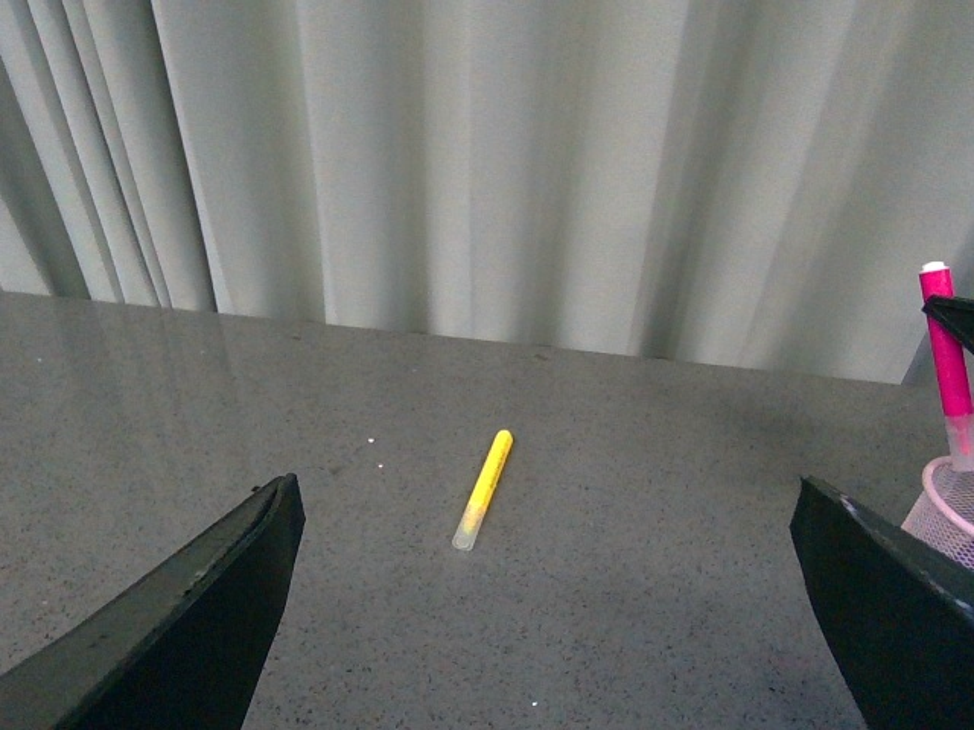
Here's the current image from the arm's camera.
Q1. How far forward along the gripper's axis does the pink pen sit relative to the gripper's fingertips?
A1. 22.6cm

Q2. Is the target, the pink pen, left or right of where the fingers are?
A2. Right

